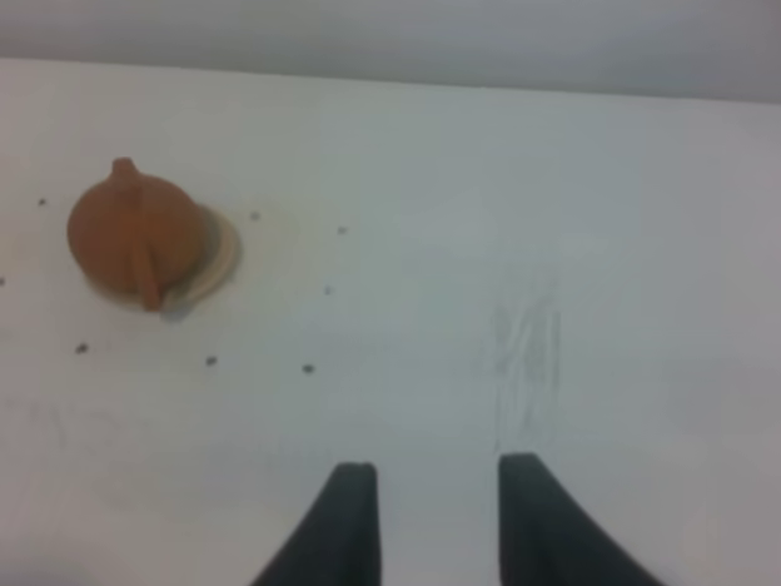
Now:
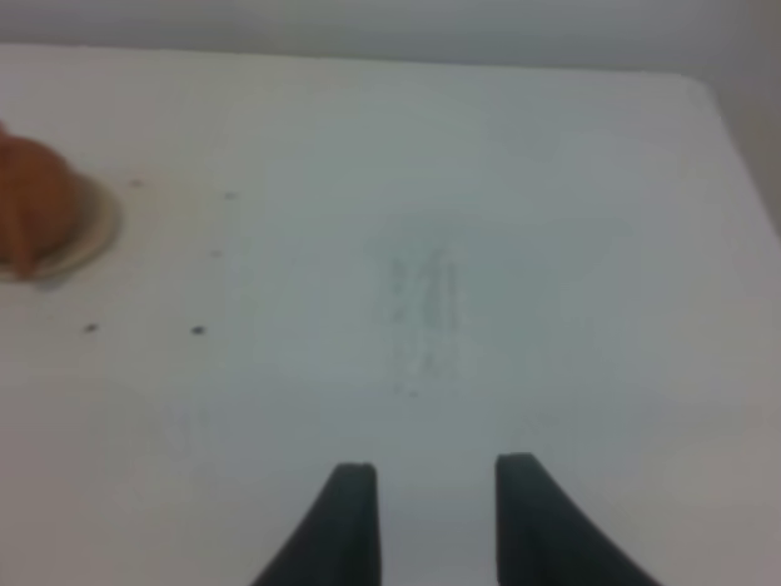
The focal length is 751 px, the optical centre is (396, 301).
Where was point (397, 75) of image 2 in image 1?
[509, 102]
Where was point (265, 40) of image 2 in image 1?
[380, 61]
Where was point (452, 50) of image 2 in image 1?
[567, 71]
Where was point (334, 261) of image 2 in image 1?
[438, 302]
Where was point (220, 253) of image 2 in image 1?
[330, 290]
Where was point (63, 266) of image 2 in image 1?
[187, 297]
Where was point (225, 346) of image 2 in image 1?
[332, 386]
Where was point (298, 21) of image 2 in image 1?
[413, 43]
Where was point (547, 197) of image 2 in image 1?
[659, 239]
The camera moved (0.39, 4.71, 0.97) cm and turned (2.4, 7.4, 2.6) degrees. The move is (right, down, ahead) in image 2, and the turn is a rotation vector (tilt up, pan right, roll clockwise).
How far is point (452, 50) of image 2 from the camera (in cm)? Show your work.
Same point in image 1: (567, 71)
Lens distortion: small
Corrected for the turn = (567, 71) rotated by (-2.4, -7.4, -2.6) degrees = (456, 104)
Shift in y = 104 - 50 = 54 px
Pixels from centre = 104 - 301 = -197 px
Depth = (focal length * move down - pixels from centre * move ahead) / shift = (751 * 4.71 - (-197) * 0.97) / 54 = (3537.21 - (-191.09)) / 54 = 3728.3 / 54 = 69.0 cm
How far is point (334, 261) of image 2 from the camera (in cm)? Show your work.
Same point in image 1: (438, 302)
Lens distortion: small
Corrected for the turn = (438, 302) rotated by (-2.4, -7.4, -2.6) degrees = (342, 334)
Shift in y = 334 - 261 = 73 px
Pixels from centre = 334 - 301 = 33 px
Depth = (focal length * move down - pixels from centre * move ahead) / shift = (751 * 4.71 - 33 * 0.97) / 73 = (3537.21 - 32.01) / 73 = 3505.2 / 73 = 48.0 cm
